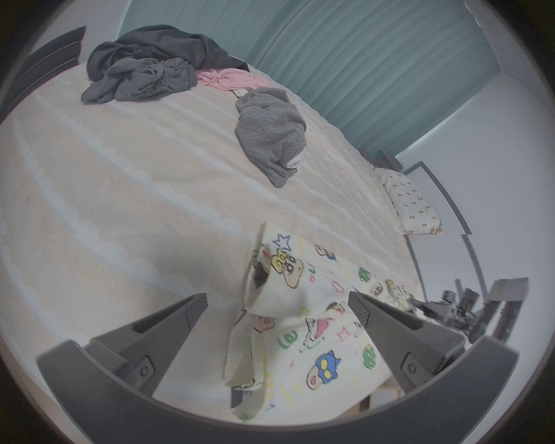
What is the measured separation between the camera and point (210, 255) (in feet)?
0.432

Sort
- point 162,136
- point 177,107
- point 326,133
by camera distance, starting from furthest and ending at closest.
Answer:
point 326,133 > point 177,107 > point 162,136

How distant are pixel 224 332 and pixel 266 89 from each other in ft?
1.424

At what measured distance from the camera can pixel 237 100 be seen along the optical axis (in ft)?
1.014

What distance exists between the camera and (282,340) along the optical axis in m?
0.105

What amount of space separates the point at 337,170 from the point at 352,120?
1.242m

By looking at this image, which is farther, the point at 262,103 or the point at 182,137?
the point at 262,103

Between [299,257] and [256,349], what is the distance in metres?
0.105

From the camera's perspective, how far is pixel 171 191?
13.5 centimetres

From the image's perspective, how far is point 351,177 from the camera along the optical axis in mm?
522

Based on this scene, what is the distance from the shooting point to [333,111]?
1.152 meters

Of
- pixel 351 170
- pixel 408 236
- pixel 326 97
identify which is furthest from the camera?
pixel 326 97

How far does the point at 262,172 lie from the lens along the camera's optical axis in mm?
236

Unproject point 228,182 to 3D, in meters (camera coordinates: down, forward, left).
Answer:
(-0.050, 0.184, 0.062)

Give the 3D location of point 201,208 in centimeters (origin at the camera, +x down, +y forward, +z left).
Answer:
(-1.5, 14.8, 7.9)

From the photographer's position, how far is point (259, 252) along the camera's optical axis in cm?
14.9

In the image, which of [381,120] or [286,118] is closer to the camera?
[286,118]

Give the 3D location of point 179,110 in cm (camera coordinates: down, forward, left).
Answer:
(-19.1, 19.0, 16.6)

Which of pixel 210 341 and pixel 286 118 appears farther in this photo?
pixel 286 118

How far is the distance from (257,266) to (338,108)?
5.224 ft

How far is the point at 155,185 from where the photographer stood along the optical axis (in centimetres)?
12.6

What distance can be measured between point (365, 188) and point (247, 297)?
600 mm

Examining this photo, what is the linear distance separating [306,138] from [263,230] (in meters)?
0.404
